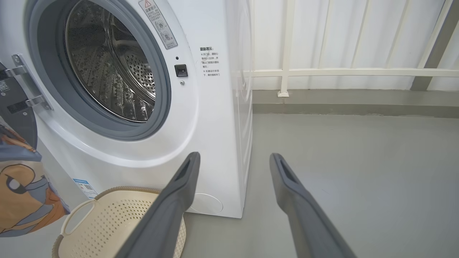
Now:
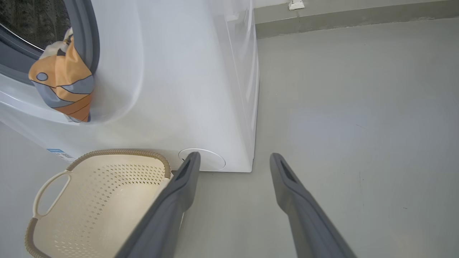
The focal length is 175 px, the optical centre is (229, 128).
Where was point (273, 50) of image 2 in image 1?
[264, 124]
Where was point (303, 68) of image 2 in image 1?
[286, 141]
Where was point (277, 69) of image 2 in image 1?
[266, 139]
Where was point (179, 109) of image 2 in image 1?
[202, 163]
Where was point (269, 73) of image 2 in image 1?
[260, 141]
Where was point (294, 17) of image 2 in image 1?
[281, 103]
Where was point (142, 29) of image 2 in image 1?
[199, 122]
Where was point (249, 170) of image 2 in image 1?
[240, 216]
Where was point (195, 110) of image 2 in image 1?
[212, 165]
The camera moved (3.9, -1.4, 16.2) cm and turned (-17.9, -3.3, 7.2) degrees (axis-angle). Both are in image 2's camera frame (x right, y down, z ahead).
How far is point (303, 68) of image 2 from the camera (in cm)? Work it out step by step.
In image 1: (286, 141)
Lens distortion: small
Corrected for the turn = (286, 141) rotated by (17.9, 3.3, -7.2) degrees = (297, 77)
Shift in y = 77 − 68 = 9 px, too small to triangulate
Depth by eye ≈ 62.2 cm
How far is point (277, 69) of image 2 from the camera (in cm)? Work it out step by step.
In image 1: (266, 139)
Lens distortion: small
Corrected for the turn = (266, 139) rotated by (17.9, 3.3, -7.2) degrees = (276, 78)
Shift in y = 78 − 69 = 9 px, too small to triangulate
Depth by eye ≈ 65.5 cm
